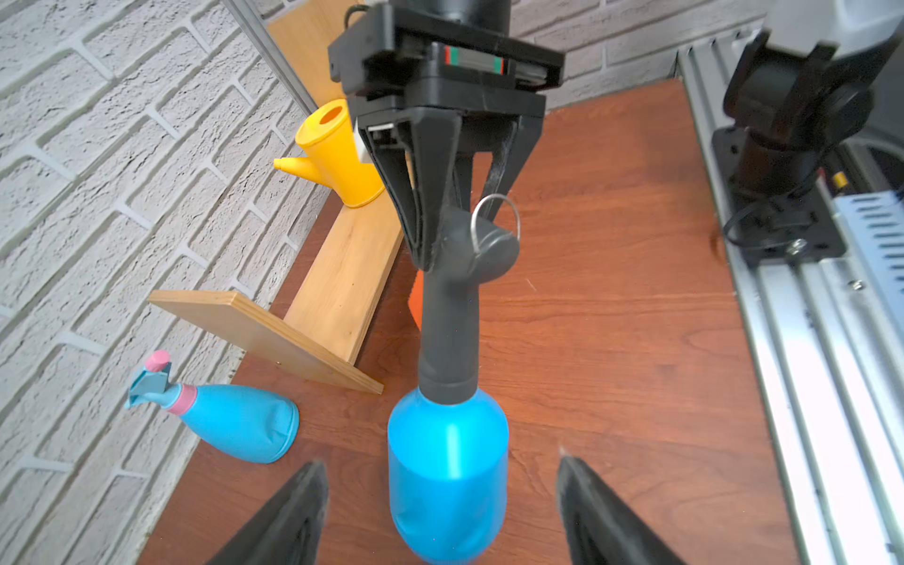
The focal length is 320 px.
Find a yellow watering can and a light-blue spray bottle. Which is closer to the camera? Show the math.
Yellow watering can: at (331, 165), depth ≈ 46.9 cm
Light-blue spray bottle: at (243, 418), depth ≈ 37.6 cm
Depths: 37.6 < 46.9
Closer to the camera: light-blue spray bottle
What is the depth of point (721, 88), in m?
0.45
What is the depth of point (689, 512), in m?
0.25
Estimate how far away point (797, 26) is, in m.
0.25
